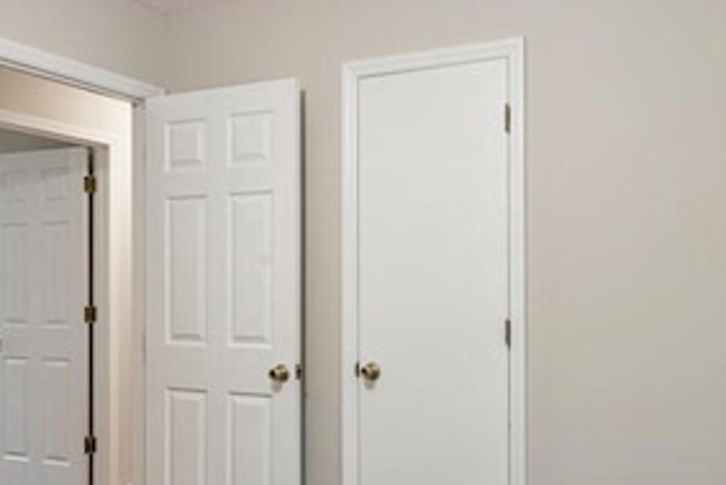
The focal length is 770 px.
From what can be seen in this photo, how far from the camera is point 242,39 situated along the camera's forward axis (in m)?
3.36

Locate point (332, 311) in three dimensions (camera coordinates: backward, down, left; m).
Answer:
(-3.03, 0.28, 0.11)

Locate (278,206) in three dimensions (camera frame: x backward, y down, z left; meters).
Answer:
(-3.04, -0.13, 0.32)

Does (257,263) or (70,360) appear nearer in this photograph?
(257,263)

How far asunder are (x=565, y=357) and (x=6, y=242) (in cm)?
371

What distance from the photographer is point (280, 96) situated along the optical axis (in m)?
3.08

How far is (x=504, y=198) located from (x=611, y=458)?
3.12ft

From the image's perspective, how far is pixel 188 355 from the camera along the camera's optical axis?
322 cm

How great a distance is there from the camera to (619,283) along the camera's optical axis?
2464mm

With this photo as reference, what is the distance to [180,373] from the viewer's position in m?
3.23

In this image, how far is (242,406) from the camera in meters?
3.07

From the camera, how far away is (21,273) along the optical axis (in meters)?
4.81

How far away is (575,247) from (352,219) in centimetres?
87

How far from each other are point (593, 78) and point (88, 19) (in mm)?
1963

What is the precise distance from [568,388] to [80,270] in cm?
312

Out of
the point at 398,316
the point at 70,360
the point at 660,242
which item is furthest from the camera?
the point at 70,360

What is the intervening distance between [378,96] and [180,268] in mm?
1081

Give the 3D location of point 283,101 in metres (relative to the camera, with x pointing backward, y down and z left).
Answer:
(-3.07, -0.53, 0.29)

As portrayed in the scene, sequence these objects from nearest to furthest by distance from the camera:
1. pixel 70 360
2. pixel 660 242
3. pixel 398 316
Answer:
pixel 660 242
pixel 398 316
pixel 70 360

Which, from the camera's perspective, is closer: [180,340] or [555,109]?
[555,109]

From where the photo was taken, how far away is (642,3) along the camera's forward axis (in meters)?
2.51

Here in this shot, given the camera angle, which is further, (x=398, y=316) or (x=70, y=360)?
(x=70, y=360)

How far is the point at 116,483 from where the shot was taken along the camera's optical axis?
4466 millimetres
